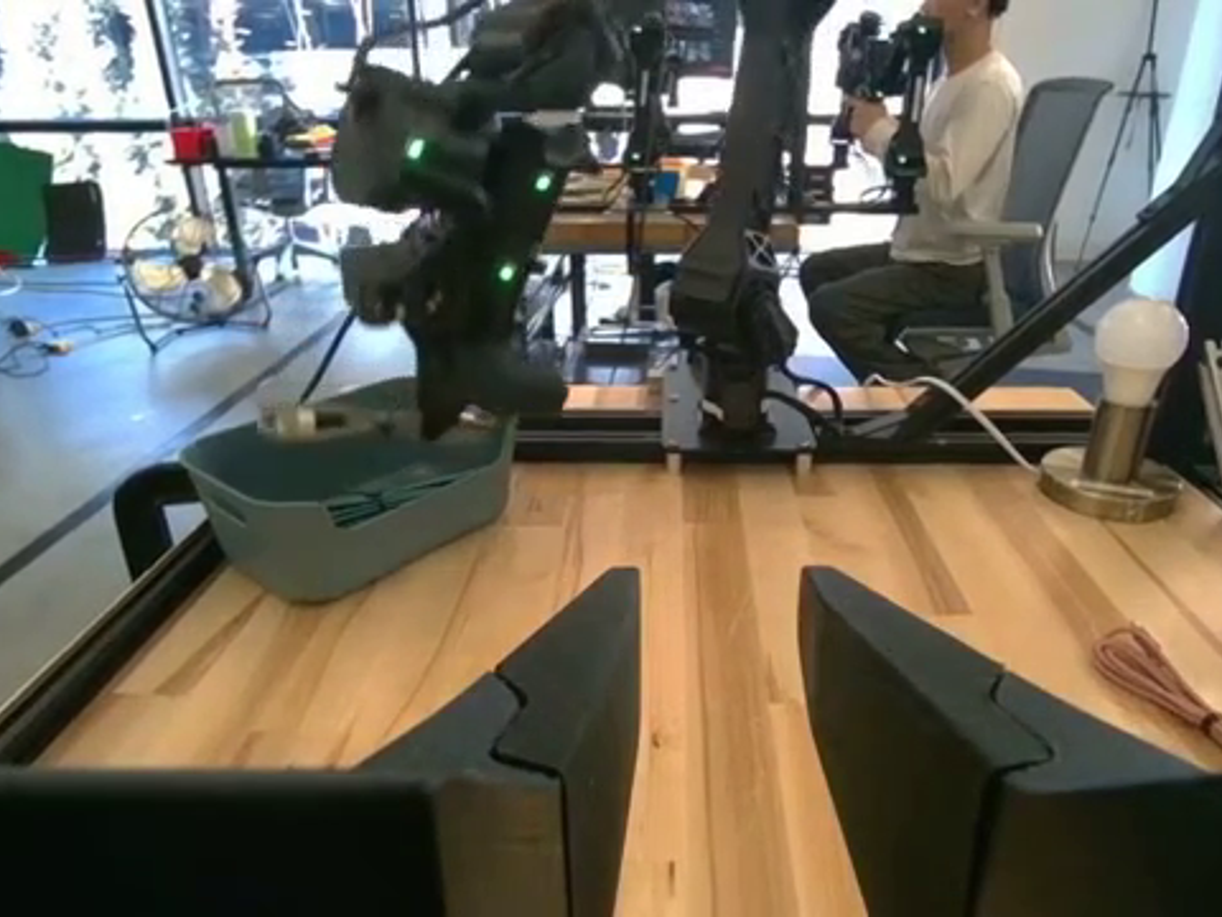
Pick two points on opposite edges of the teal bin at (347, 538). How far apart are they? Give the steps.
Real span ≈ 19.3 cm
Edge pixels: (212, 519), (509, 496)
Apparent span = sqrt((509 - 212)^2 + (519 - 496)^2) = 298 px
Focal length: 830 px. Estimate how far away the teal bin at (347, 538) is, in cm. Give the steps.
Depth = focal length * real span / apparent span = 830 * 19.3 / 298 = 53.8 cm
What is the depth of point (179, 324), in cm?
390.5
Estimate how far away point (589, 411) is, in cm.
76.9
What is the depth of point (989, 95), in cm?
176.1
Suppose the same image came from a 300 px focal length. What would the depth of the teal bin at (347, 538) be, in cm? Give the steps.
Depth = focal length * real span / apparent span = 300 * 19.3 / 298 = 19.4 cm
